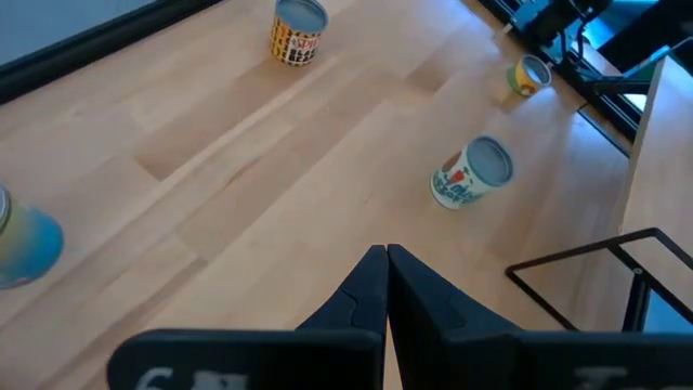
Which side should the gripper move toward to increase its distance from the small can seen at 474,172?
left
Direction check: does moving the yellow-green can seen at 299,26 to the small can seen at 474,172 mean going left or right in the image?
right
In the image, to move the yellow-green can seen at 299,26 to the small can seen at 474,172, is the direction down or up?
down
